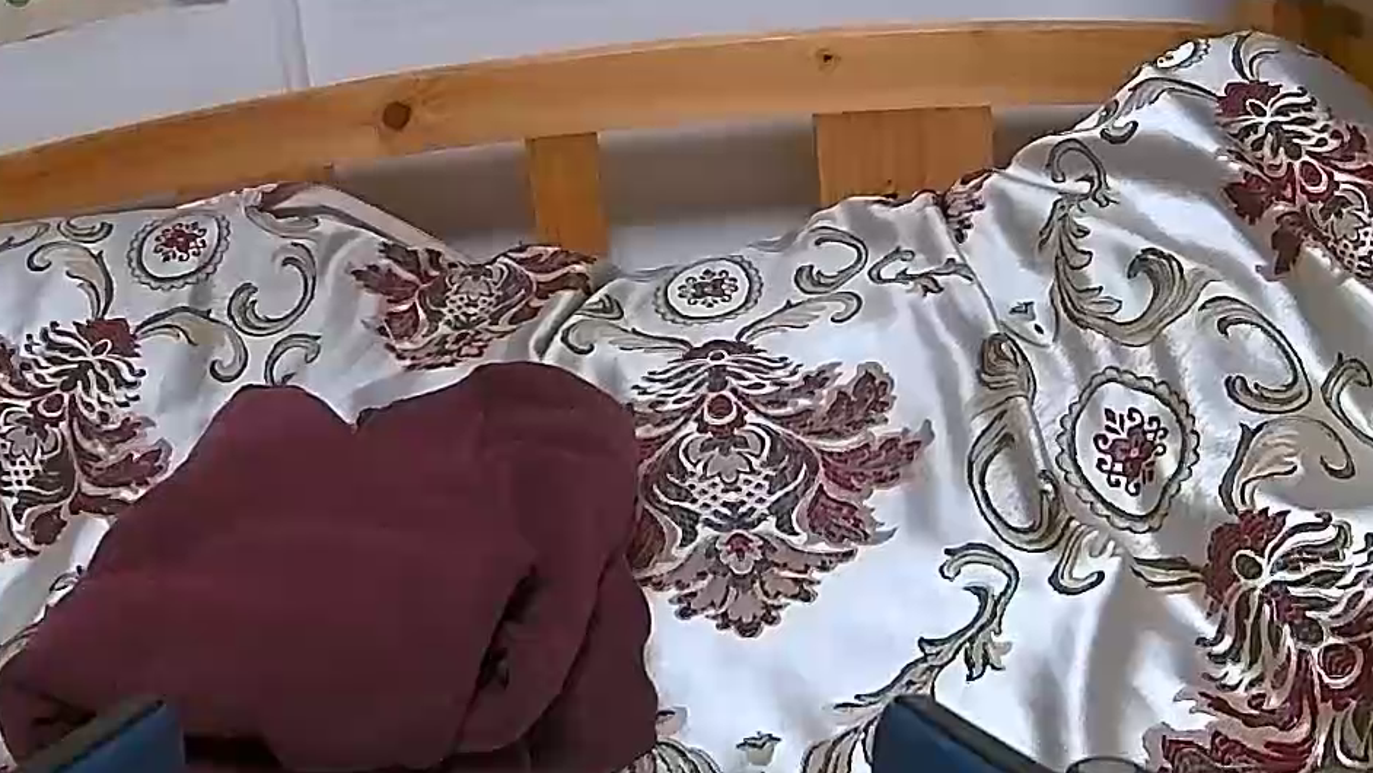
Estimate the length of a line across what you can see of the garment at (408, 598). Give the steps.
Physical size ≈ 20.9 cm
Endpoints: (28, 637), (636, 576)
Apparent size = sqrt((636 - 28)^2 + (637 - 576)^2) = 611 px
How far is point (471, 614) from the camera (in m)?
0.319
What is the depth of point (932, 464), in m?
0.433
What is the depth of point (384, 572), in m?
0.341
